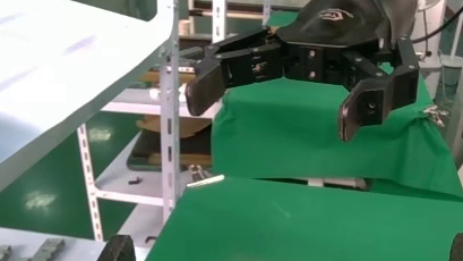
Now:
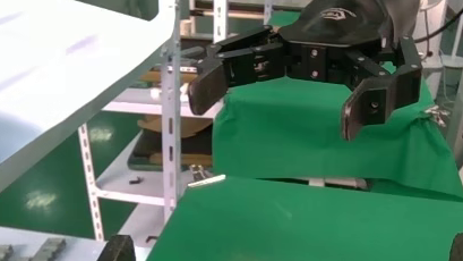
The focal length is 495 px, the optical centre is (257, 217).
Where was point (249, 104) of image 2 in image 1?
[248, 105]
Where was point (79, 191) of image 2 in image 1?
[78, 191]
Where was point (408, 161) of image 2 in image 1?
[406, 161]
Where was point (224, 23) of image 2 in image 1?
[223, 23]
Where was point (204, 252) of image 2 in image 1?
[203, 252]
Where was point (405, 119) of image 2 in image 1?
[403, 120]
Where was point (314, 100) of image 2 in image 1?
[312, 100]
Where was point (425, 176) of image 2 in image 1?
[423, 176]
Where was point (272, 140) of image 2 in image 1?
[271, 140]
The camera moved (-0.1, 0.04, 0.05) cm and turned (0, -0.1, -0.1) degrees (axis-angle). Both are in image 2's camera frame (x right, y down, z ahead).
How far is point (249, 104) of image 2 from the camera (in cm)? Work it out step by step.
Same point in image 1: (248, 105)
Lens distortion: small
With the camera's turn undone = (248, 105) rotated by (0, 0.1, 0.1) degrees = (249, 105)
Disparity in y = 105 - 104 = 1 px, too small to triangulate
Depth ≈ 143.7 cm
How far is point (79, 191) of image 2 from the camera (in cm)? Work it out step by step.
Same point in image 1: (78, 191)
Lens distortion: small
With the camera's turn undone = (78, 191) rotated by (0, 0.1, 0.1) degrees = (79, 191)
Disparity in x = 79 - 79 = 0 px, too small to triangulate
Depth ≈ 242.0 cm
